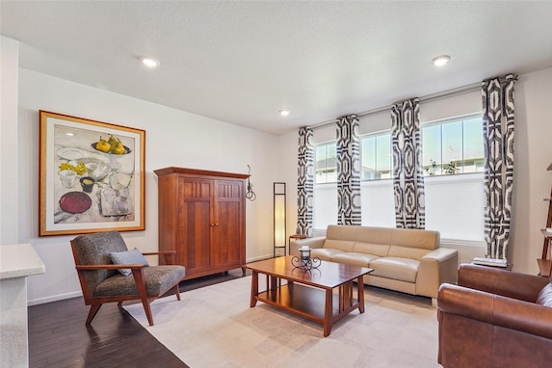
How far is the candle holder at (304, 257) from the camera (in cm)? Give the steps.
Edges: (290, 260), (321, 260)
Physical size ≈ 35.9 cm
Apparent size = 321 - 290 = 31 px
Focal length ≈ 260 px
Depth = focal length × physical size / apparent size = 260 × 35.9 / 31 = 301.1 cm
